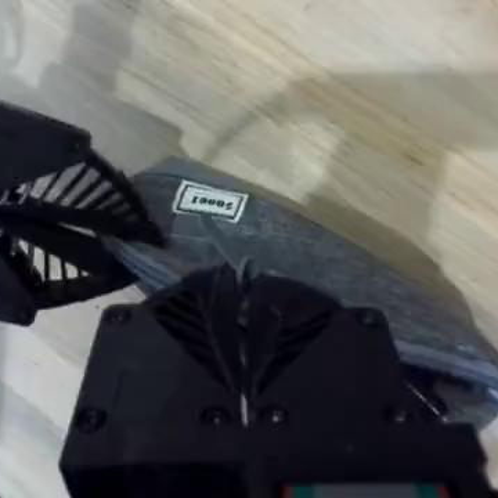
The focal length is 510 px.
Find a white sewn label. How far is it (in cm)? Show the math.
Location: (201, 199)
Opposite edges: (176, 195), (242, 210)
Apparent span = sqrt((242 - 176)^2 + (210 - 195)^2) = 68 px
True span ≈ 3.6 cm
Distance from the camera = focal length * true span / apparent span = 510 * 3.6 / 68 = 27.0 cm
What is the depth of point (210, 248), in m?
0.239
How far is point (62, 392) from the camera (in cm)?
35.0
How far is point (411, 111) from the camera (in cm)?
27.7
